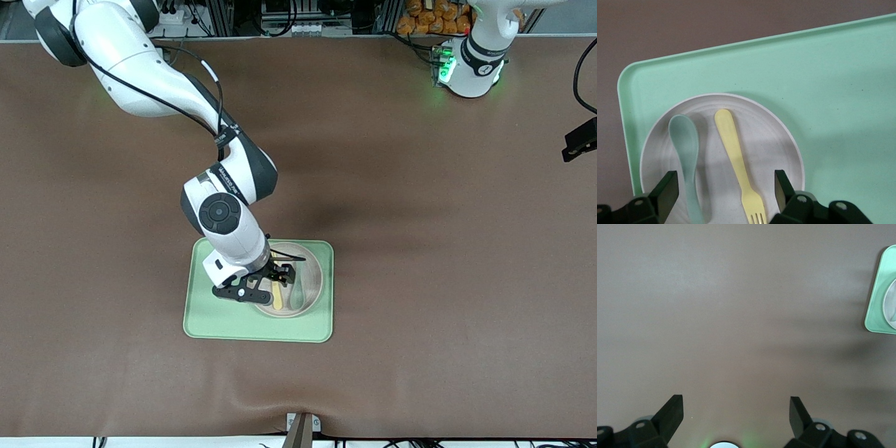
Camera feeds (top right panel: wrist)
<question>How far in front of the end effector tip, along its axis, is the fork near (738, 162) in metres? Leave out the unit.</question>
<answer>0.07</answer>
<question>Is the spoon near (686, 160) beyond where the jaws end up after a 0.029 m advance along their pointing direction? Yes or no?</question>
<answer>yes</answer>
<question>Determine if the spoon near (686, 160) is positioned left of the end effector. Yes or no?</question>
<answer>yes</answer>
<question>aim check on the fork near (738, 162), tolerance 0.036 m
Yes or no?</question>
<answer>yes</answer>
